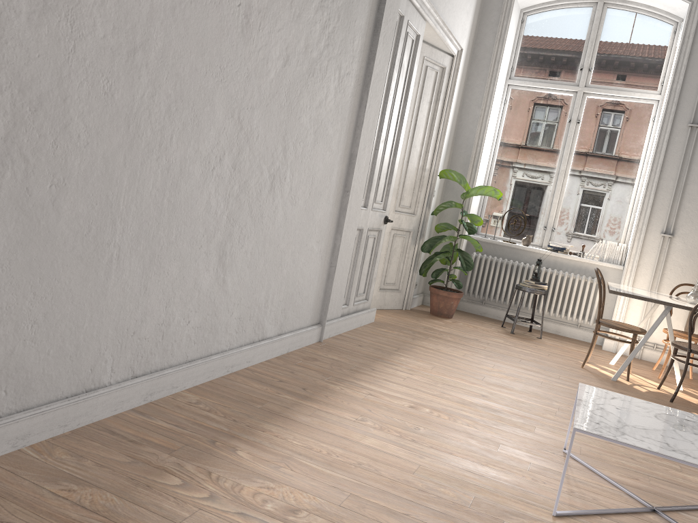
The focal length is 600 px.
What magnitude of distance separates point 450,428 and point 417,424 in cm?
19

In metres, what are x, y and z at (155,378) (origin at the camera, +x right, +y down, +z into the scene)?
(-0.93, 0.54, 2.92)

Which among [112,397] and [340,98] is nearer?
[112,397]

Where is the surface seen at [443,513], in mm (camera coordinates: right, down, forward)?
(372, 971, 2381)

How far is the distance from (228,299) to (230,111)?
1036mm

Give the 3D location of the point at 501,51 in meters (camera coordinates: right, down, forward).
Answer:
(1.76, -2.49, 6.97)

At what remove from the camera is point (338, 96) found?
4.13 m

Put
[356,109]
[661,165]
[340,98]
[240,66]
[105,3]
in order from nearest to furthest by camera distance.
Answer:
[105,3]
[240,66]
[340,98]
[356,109]
[661,165]

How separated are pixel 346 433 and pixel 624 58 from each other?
6.03 m

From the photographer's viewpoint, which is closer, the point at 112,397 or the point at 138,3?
the point at 138,3

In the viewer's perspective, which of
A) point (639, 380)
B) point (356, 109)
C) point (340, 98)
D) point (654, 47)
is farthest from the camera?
point (654, 47)

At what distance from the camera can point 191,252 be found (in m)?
3.00

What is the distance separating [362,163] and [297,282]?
1.19m

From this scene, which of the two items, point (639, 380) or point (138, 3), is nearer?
point (138, 3)

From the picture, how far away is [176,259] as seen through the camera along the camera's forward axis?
2.91 meters

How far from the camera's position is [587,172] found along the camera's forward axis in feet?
23.5

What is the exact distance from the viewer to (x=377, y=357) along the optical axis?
455 centimetres

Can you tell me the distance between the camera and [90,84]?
2228mm

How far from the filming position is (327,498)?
2.33m

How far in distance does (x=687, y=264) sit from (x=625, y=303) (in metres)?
0.73

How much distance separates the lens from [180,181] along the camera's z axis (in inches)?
111

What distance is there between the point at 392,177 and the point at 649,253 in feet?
10.0

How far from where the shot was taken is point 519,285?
667cm
